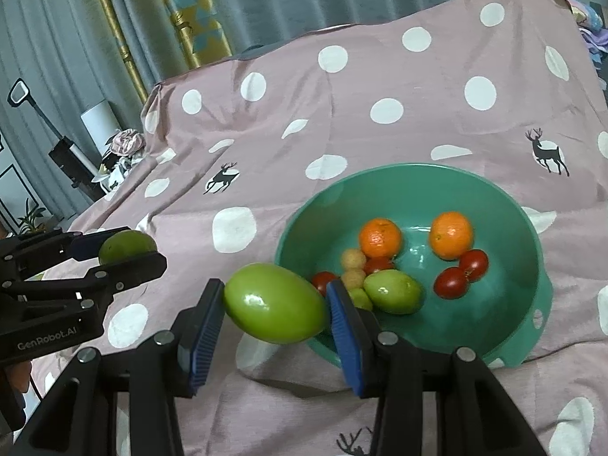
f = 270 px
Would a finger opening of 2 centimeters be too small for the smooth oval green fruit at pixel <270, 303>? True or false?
true

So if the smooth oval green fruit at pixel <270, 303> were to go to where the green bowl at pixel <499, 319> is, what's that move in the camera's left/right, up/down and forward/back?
18.0 centimeters right, 4.9 centimeters down and 5.3 centimeters forward

